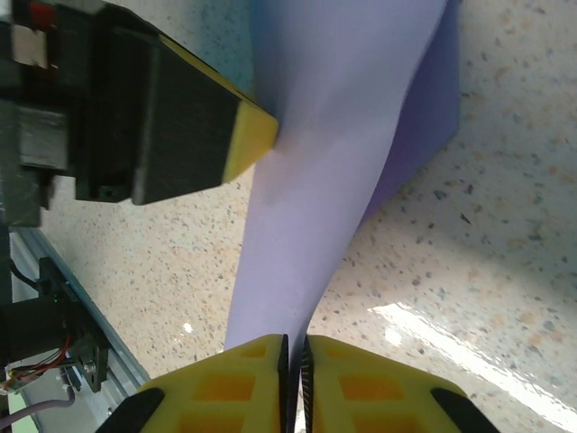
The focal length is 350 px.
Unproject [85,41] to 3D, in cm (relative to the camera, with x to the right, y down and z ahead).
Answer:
(-5.7, -5.0, 9.7)

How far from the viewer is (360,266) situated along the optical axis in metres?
0.152

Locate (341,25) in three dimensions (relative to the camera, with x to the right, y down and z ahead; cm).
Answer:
(2.1, -8.0, 14.5)

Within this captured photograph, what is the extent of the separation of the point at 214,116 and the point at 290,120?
0.046 metres

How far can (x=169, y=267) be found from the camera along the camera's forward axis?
0.258 metres

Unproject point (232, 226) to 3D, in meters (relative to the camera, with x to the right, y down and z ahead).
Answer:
(-0.034, 0.004, 0.206)

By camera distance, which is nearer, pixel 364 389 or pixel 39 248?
pixel 364 389

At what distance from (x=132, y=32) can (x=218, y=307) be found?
0.160 m

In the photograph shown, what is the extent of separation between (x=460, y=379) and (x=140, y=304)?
254 millimetres

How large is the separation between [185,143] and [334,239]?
0.075m

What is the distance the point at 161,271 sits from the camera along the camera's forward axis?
267mm

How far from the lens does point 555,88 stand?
0.333 feet

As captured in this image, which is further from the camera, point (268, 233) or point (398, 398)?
point (268, 233)

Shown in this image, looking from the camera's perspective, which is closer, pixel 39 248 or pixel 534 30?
pixel 534 30

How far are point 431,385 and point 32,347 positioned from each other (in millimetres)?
443

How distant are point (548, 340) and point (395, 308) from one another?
0.167ft

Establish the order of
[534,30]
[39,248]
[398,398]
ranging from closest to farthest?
[398,398] → [534,30] → [39,248]

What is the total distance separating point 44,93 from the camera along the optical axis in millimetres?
102

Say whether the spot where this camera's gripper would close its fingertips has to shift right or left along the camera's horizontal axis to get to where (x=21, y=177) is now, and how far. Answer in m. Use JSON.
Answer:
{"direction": "left", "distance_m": 0.082}

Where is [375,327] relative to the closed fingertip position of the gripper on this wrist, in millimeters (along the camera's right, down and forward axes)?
(35, 11, 57)

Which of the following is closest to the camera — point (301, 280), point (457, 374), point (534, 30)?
point (534, 30)

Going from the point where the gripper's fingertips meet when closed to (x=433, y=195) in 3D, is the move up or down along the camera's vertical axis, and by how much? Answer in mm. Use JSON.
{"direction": "up", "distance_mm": 44}

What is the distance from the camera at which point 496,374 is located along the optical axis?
12.0 centimetres

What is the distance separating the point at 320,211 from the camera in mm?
161

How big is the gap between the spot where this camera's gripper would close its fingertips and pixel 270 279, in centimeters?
9.6

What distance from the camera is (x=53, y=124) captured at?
0.100 meters

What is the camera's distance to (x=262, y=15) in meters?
0.174
